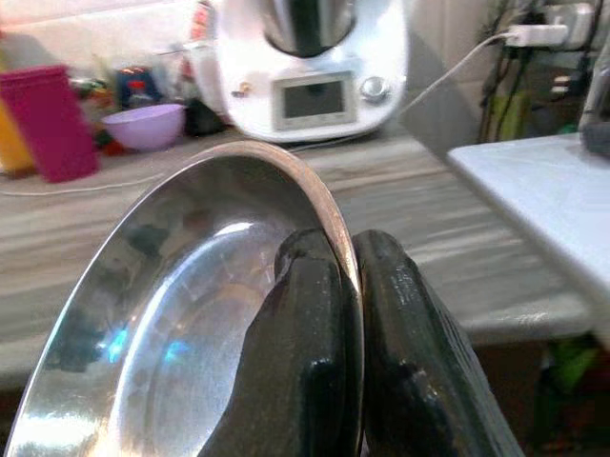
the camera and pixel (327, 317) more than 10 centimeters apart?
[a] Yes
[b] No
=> b
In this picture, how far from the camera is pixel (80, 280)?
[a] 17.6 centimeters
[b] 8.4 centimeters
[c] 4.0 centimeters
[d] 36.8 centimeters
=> a
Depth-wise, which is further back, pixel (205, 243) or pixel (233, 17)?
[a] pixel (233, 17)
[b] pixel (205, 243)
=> a
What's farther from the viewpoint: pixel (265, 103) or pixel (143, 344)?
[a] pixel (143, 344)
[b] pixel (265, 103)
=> b
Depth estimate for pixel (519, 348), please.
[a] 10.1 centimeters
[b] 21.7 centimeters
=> b
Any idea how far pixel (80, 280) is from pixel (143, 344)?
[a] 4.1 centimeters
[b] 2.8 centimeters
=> a
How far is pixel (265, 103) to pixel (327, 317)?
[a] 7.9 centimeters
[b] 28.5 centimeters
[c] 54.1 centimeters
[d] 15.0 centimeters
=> c
